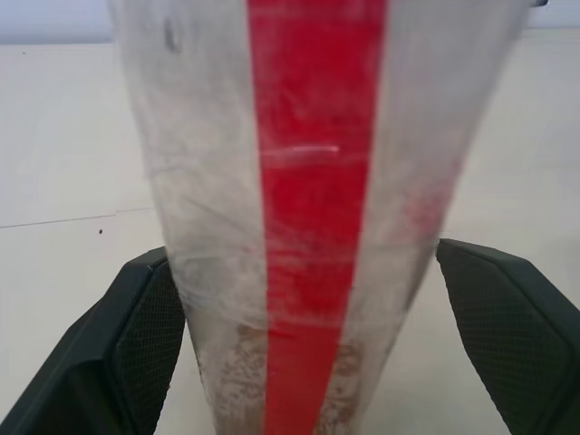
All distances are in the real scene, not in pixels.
### Measure how far pixel (493,318) and pixel (535,312) are from each other.
1.2 centimeters

### how far away is pixel (334,62) from pixel (469,296)
6.6 centimeters

### Could you tell me how far apart pixel (522,281) and pixel (168,339) really are?
7.3 centimeters

### What's the depth to pixel (197,294)?
8.0 centimeters

### Find the distance between pixel (522,281) and the camera.
7.0 centimeters

### What's the range from the camera to pixel (469,296)?
8.3 centimeters

### For this image, is the camera closer to pixel (334,62) or not, when compared with pixel (535,312)? (yes/no)
no

### From the camera, how far is pixel (168,339)?
7.5 centimeters

